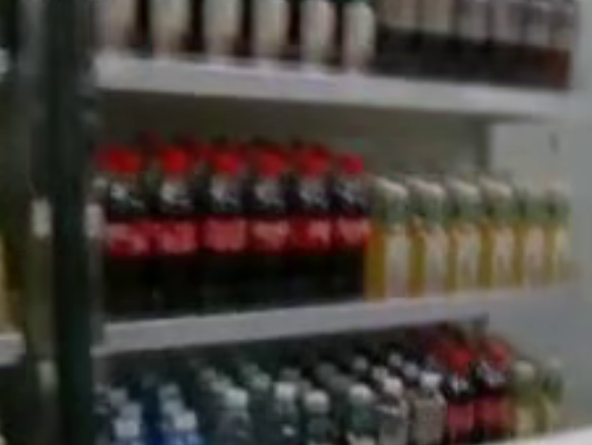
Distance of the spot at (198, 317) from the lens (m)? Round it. 1.3 meters.
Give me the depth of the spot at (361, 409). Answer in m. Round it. 1.4 meters.
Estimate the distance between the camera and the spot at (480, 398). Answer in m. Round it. 1.5 meters.
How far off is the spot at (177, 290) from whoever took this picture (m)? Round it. 1.3 meters.
